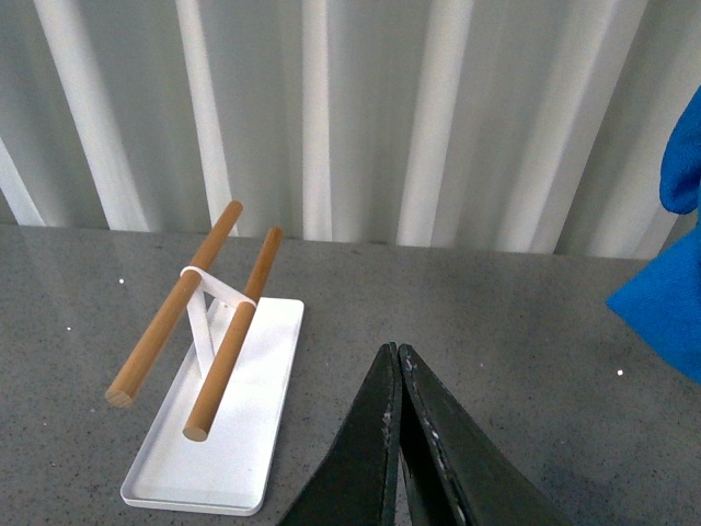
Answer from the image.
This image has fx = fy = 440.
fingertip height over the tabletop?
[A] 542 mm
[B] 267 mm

B

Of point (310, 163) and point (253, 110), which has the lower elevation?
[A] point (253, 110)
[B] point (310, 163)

B

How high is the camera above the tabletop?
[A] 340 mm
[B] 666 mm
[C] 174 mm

A

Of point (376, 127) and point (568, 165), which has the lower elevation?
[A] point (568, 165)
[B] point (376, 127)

A

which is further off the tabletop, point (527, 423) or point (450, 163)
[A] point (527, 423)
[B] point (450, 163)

B

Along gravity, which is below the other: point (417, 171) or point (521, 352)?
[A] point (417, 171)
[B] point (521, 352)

B

